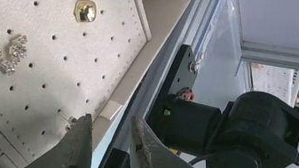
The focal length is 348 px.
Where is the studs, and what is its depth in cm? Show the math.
Pixel: (83, 10)
Opposite edges: (74, 11), (96, 11)
Apparent size = 96 - 74 = 22 px
Actual size ≈ 1.0 cm
Depth = focal length * actual size / apparent size = 348 * 1.0 / 22 = 15.8 cm
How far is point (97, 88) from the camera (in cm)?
17.3
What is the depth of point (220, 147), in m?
0.362
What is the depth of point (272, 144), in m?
0.335
